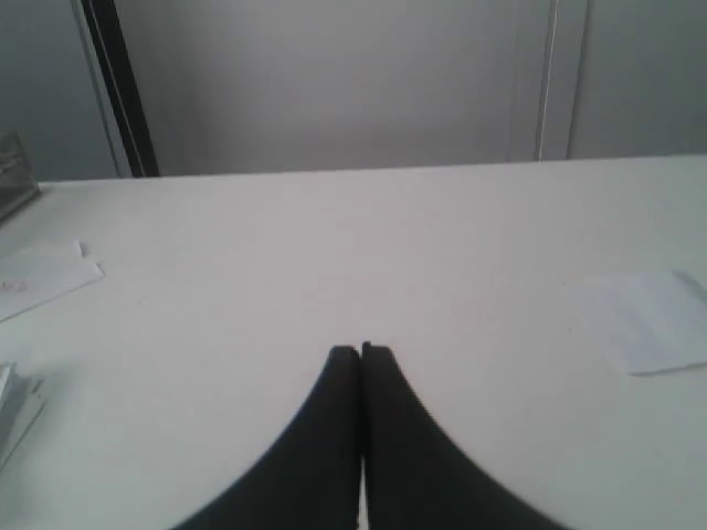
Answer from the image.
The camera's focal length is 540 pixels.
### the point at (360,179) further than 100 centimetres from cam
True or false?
false

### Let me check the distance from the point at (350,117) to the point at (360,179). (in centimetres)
approx. 22.1 centimetres

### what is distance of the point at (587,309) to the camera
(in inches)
approx. 17.4 inches

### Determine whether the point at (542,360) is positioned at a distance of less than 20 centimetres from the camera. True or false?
false

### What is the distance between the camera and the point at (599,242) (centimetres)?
approx. 53.9 centimetres

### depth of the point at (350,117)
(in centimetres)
approx. 91.4 centimetres

